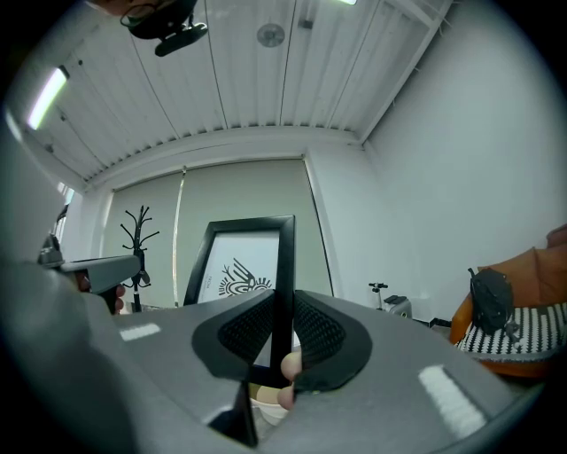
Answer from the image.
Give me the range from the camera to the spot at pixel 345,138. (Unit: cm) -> 166 centimeters
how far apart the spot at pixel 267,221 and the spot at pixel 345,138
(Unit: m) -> 2.17 meters
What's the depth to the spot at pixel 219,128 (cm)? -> 144 centimeters
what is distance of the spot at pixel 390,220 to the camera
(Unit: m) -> 1.42 meters
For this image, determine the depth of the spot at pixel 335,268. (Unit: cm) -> 127 centimeters
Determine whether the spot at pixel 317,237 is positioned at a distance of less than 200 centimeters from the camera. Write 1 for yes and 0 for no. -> 1
